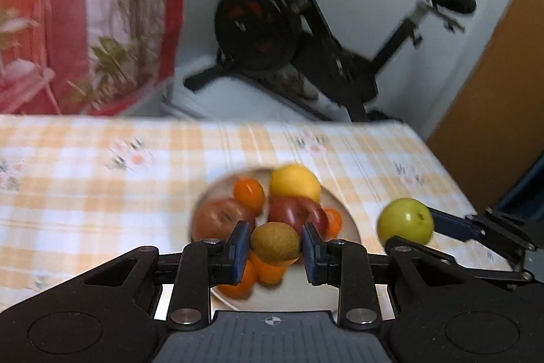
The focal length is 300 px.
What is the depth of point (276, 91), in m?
1.457
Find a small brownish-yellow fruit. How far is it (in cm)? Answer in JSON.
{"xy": [274, 241], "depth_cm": 14.7}
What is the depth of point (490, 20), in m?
0.926
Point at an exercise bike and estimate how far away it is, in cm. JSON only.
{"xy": [260, 34], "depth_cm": 125.0}
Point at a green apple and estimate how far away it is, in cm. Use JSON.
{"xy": [406, 218], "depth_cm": 19.6}
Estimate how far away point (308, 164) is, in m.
0.441
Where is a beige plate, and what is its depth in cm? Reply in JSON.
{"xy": [294, 293], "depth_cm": 28.8}
